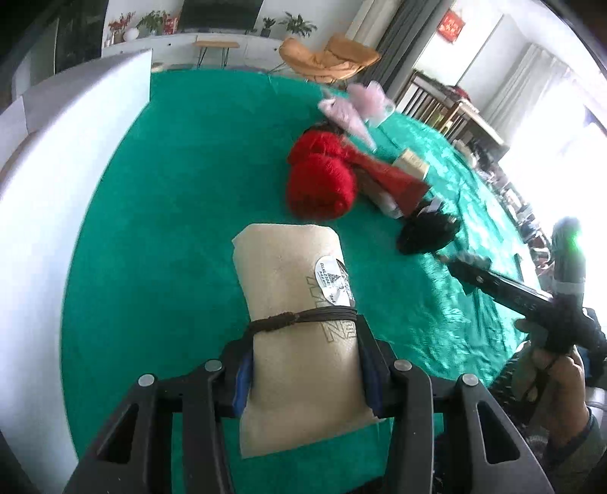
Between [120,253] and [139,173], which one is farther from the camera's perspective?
[139,173]

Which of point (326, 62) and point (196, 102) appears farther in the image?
point (326, 62)

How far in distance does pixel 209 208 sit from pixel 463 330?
0.30 meters

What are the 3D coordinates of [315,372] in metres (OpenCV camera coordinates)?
(0.003, 0.044, 0.086)

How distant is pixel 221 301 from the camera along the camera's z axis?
155 mm

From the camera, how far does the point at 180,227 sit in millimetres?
173

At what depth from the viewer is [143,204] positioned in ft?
0.56

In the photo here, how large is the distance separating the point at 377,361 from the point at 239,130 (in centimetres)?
30.9

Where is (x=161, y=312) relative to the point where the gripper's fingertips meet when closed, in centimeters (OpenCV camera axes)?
(-9.9, 0.0, 0.4)

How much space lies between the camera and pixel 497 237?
1.350 ft

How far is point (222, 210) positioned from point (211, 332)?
108 millimetres

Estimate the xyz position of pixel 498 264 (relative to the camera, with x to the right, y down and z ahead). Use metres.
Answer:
(0.374, 0.006, 0.346)

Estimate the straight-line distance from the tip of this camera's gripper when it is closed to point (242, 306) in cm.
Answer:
5.3

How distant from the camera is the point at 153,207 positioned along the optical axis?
6.78 inches

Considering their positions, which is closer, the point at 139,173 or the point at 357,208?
the point at 139,173

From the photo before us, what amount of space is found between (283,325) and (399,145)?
48.2 cm

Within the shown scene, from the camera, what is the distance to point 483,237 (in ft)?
1.21

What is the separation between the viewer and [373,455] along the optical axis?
0.13 m

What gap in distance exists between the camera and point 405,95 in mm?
1875

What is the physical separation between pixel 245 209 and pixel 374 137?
1.105 feet

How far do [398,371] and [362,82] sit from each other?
3025 millimetres

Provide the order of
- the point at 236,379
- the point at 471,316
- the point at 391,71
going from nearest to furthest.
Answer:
the point at 236,379 → the point at 471,316 → the point at 391,71

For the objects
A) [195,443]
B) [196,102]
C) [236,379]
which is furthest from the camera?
[196,102]

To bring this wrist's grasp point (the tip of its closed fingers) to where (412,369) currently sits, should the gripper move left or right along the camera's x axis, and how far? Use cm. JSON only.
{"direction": "right", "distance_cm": 3.8}

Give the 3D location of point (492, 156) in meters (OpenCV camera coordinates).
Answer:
(2.492, -1.406, 2.156)

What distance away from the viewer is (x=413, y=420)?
0.161 feet

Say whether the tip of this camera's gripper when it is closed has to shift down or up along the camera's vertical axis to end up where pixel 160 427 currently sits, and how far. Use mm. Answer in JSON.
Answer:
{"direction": "down", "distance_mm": 18}
